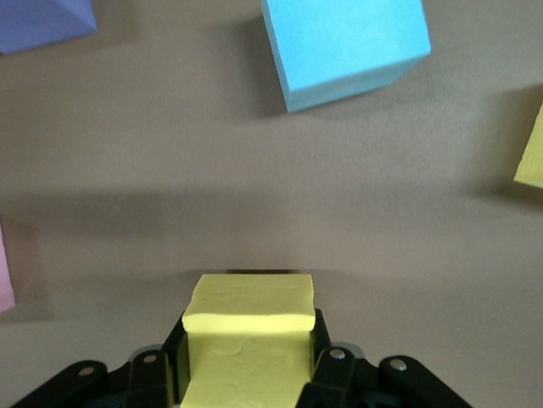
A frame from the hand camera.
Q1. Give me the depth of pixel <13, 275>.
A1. About 0.214 meters

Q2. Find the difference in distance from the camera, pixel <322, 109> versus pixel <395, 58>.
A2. About 0.060 meters

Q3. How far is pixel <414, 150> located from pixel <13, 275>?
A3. About 0.268 meters

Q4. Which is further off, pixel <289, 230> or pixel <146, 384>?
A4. Pixel <289, 230>

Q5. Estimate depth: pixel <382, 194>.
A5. About 0.199 meters

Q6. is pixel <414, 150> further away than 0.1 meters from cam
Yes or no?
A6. Yes

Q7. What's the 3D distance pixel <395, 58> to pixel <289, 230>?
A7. About 0.110 meters

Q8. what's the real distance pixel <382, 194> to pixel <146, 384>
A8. About 0.158 meters

